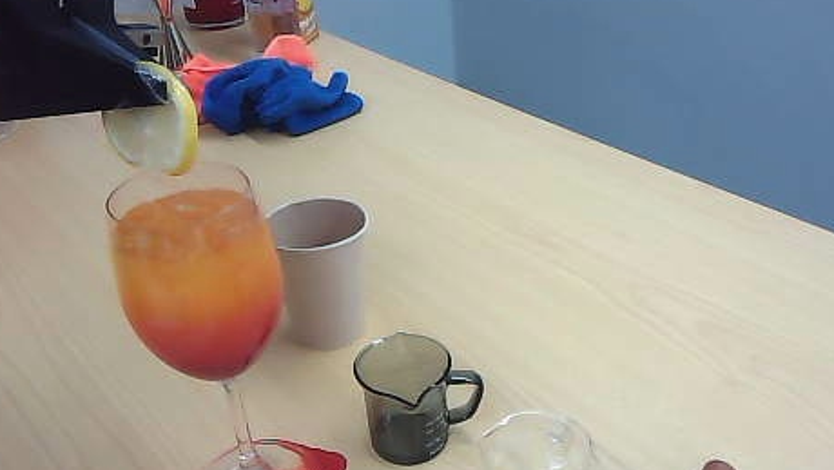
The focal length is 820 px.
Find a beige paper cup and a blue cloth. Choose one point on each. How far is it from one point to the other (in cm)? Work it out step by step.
Beige paper cup: at (318, 233), depth ≈ 61.0 cm
Blue cloth: at (274, 93), depth ≈ 90.0 cm
Gap in the image plane ≈ 20.0 cm
Depth gap = 90.0 - 61.0 = 29.0 cm
Total distance = sqrt(gap in the image plane^2 + depth gap^2) = sqrt(20.0^2 + 29.0^2) = 35.2 cm
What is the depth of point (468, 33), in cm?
235.7
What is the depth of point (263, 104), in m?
0.90
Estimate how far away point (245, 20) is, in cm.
128.2
